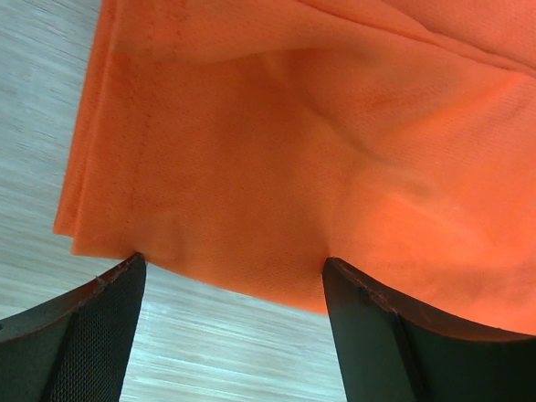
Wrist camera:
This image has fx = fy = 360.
Q1. How far is it from the fingertips to the orange cloth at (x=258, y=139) in metres? A rough figure will do.
A1. 0.05 m.

